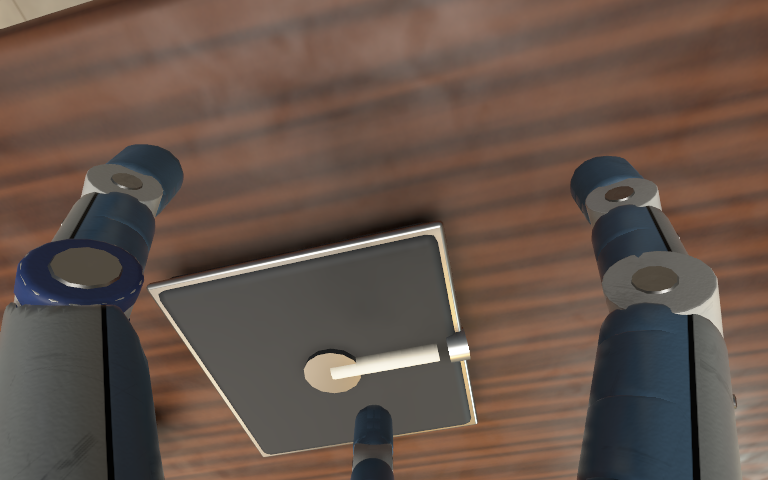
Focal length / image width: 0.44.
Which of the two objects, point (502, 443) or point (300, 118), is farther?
point (502, 443)

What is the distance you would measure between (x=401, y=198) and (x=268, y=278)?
3.68 inches

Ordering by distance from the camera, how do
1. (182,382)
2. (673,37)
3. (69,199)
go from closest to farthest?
(673,37)
(69,199)
(182,382)

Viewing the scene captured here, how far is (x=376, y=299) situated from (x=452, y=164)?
9.4 cm

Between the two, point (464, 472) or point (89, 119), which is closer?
point (89, 119)

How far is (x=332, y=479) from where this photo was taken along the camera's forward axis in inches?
14.05

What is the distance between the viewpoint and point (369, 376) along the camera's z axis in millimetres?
253

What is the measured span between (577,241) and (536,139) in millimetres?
77

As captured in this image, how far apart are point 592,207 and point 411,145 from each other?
12.0 centimetres

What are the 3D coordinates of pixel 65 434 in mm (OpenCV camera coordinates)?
(-41, 25, 45)

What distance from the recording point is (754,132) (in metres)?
0.196

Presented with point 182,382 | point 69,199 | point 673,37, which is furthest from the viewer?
point 182,382

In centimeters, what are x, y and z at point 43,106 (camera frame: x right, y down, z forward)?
(-18.0, -7.0, 18.6)

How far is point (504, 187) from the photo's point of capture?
21.0 cm

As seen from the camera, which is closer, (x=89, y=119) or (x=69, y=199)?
(x=89, y=119)

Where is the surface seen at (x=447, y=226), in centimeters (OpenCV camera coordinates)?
(4.0, -0.9, 22.2)

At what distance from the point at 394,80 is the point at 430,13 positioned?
0.110 feet

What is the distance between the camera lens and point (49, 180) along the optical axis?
205 millimetres

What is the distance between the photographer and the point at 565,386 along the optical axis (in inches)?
11.57

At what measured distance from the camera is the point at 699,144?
199 millimetres

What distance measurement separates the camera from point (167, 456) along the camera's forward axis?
335 millimetres

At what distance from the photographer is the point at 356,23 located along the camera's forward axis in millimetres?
169

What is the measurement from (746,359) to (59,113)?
0.499 m
